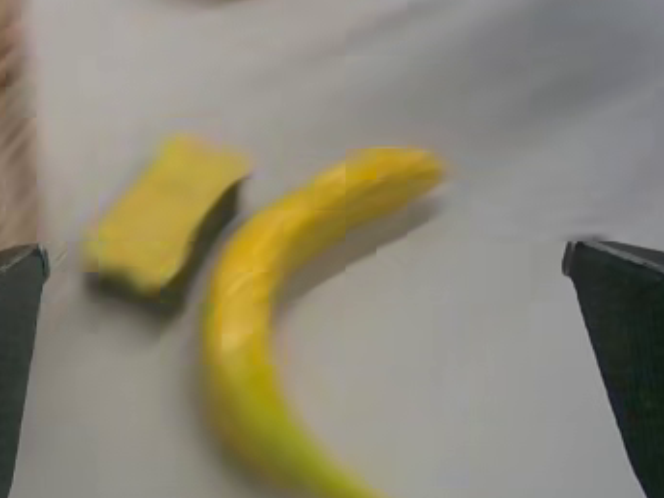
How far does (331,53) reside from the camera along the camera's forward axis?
0.380 meters

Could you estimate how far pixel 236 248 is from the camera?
0.242 meters

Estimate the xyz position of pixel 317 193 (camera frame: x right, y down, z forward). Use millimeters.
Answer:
(-6, -19, 261)

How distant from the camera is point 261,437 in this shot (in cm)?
20.2

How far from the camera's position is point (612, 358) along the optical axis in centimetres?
9.8

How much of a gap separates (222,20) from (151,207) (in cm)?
16.6

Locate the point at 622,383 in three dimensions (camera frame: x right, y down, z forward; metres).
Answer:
(0.034, 0.016, 0.096)

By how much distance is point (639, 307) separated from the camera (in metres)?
0.093

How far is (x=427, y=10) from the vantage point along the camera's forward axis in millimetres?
418

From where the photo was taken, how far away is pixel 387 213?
304mm

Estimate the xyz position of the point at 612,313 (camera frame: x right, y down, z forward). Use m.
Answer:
(0.034, 0.008, 0.098)

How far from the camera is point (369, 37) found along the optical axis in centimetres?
39.4

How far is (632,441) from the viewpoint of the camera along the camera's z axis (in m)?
0.094

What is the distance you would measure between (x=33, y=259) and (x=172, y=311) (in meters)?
0.164
